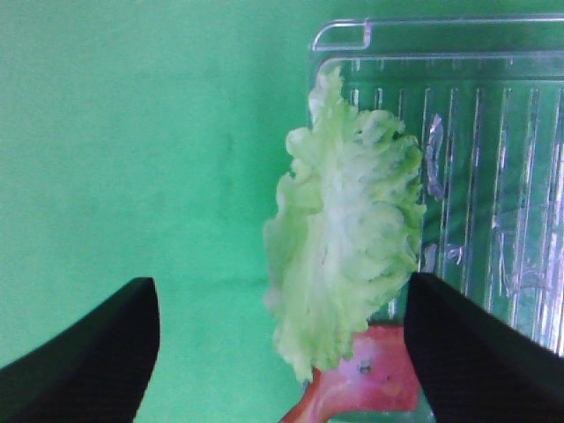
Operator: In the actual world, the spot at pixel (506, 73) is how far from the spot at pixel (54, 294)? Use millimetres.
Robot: 254 millimetres
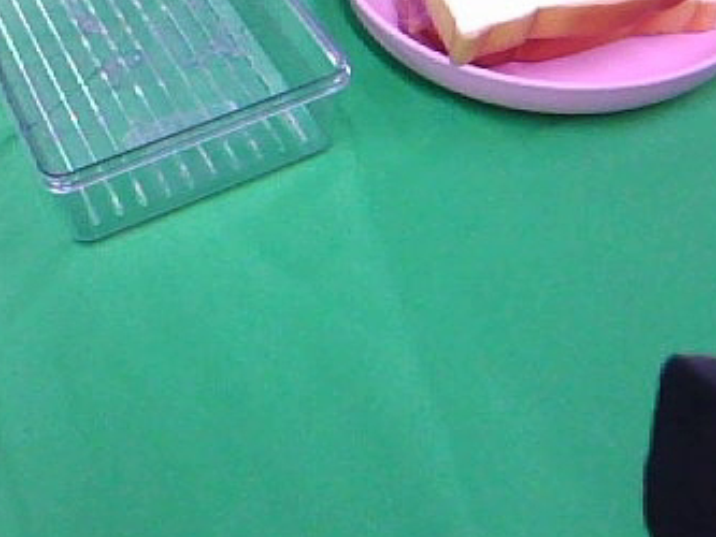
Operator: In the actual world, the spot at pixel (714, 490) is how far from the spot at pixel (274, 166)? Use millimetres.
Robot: 356 millimetres
